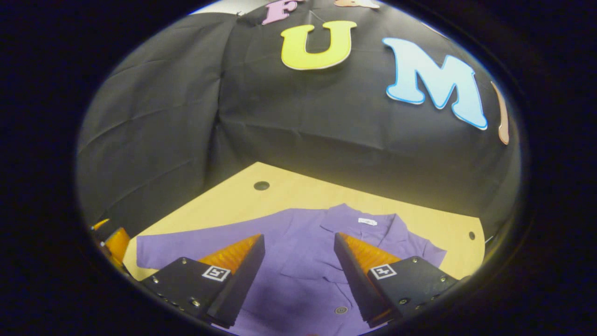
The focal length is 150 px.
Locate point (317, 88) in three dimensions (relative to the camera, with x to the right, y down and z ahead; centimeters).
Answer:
(6.1, -31.2, 42.1)

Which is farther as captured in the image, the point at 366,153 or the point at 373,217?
the point at 366,153

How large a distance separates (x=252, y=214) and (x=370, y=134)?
416 mm

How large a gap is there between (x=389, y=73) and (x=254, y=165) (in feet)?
2.110

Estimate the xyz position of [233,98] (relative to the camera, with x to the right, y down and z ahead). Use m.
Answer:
(-0.335, -0.424, 0.628)

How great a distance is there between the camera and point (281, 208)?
1.297ft

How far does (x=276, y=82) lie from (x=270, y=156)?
358mm

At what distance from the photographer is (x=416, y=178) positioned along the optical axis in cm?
36.0

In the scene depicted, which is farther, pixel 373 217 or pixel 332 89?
pixel 332 89

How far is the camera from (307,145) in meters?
0.528

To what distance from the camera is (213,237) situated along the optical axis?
0.905 ft

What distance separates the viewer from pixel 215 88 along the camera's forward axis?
62.6 centimetres

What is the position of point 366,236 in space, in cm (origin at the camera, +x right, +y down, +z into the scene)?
(15.7, 17.0, 29.8)

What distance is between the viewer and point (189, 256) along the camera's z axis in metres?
0.206

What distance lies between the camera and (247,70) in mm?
515

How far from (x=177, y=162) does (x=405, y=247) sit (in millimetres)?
1022

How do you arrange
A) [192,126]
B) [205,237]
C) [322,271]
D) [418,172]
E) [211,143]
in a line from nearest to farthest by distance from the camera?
[322,271] → [205,237] → [418,172] → [192,126] → [211,143]

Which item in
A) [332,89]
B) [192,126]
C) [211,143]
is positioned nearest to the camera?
[332,89]

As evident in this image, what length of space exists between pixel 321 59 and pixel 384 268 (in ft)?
1.883

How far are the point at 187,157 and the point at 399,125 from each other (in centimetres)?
96.3

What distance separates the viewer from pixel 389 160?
0.389m

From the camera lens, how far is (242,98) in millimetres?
600
